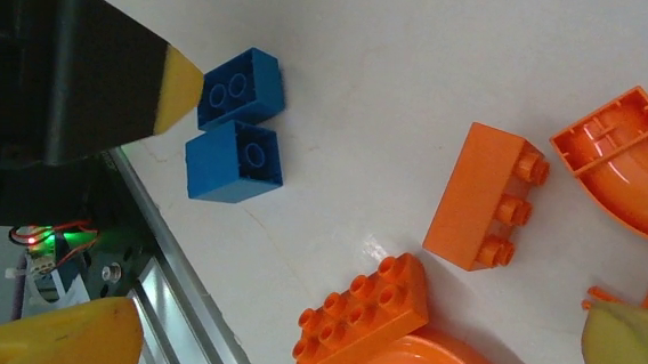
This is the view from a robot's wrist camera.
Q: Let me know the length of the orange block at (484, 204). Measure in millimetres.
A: That's around 47 mm.
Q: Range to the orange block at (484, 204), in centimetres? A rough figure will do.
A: About 15 cm.
